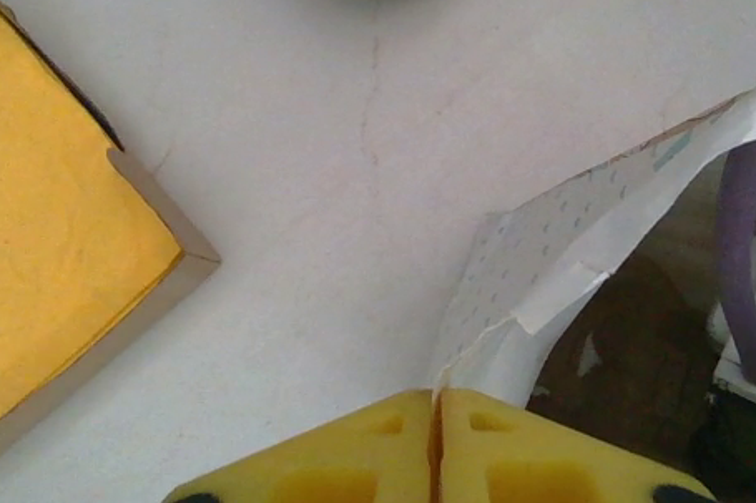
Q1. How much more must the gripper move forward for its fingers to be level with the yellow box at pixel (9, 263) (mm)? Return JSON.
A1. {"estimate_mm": 189}

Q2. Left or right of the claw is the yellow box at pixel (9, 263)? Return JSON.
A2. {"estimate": "left"}

